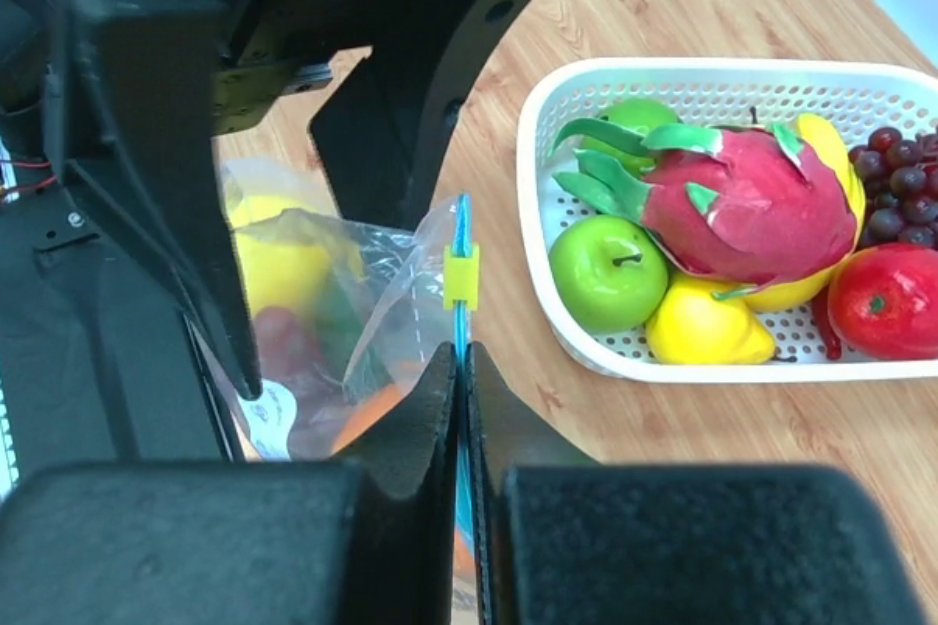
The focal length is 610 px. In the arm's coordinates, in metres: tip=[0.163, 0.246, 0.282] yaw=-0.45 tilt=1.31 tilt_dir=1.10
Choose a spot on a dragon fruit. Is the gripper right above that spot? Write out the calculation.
Dragon fruit: pixel (742, 204)
Spot straight below the gripper: (431, 486)
Offset right in the picture ≈ 0.162 m
Offset up in the picture ≈ 0.132 m
Picture right, in the arm's axes = (cos(yaw), sin(yaw)) = (cos(-0.45), sin(-0.45)) = (0.900, -0.435)
Picture up, in the arm's axes = (-sin(yaw), cos(yaw)) = (0.435, 0.900)
Move = offset right · picture right + offset up · picture up = 0.162 · (0.900, -0.435) + 0.132 · (0.435, 0.900) = (0.203, 0.048) m
Goal = tip + move = (0.163, 0.246) + (0.203, 0.048) = (0.366, 0.294) m
Length of the move = √(0.203² + 0.048²) = 0.209 m
Lined up (within 0.02 m)? 0.209 ≥ 0.02, so no
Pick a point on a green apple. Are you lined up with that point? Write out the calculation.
Green apple: pixel (607, 266)
Spot straight below the gripper: (431, 486)
Offset right in the picture ≈ 0.107 m
Offset up in the picture ≈ 0.126 m
Picture right, in the arm's axes = (cos(yaw), sin(yaw)) = (cos(-0.45), sin(-0.45)) = (0.900, -0.435)
Picture up, in the arm's axes = (-sin(yaw), cos(yaw)) = (0.435, 0.900)
Move = offset right · picture right + offset up · picture up = 0.107 · (0.900, -0.435) + 0.126 · (0.435, 0.900) = (0.151, 0.067) m
Goal = tip + move = (0.163, 0.246) + (0.151, 0.067) = (0.314, 0.313) m
Length of the move = √(0.151² + 0.067²) = 0.165 m
Lined up (within 0.02 m)? 0.165 ≥ 0.02, so no
